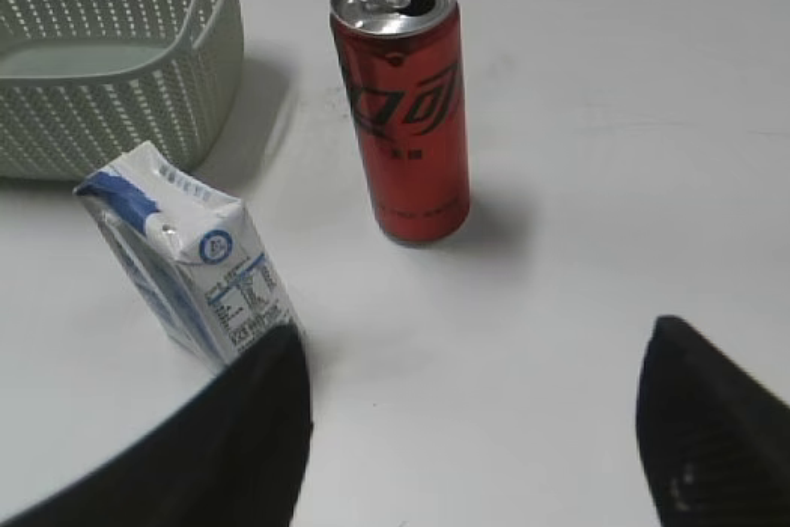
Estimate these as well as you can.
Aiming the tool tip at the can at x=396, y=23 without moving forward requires 3 cm to the left and 3 cm up.
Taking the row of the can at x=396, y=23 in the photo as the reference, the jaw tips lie below it.
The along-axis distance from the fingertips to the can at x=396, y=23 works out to 20 cm.
